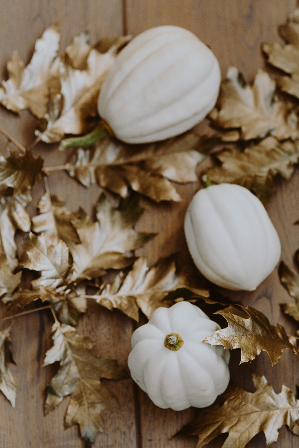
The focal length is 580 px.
1. Measure the straight-line distance from the large white pumpkin at (159, 86) to the green pumpkin stem at (85, 138). Measure in mm. A rough figure will do.
about 84 mm
2. please estimate depth for the green pumpkin stem at (85, 138)
Measure in mm. A rough figure will do.
about 536 mm
3. Quick check: how far is the spot at pixel (79, 78) from the spot at pixel (117, 230) (mm)? A rough figure will do.
about 148 mm
4. Tell me the distance between the camera and the large white pumpkin at (159, 86). Measure in mm. A rough figure will do.
about 510 mm
5. Camera-to-spot at pixel (1, 22) range (mm)? A rough figure will do.
about 562 mm
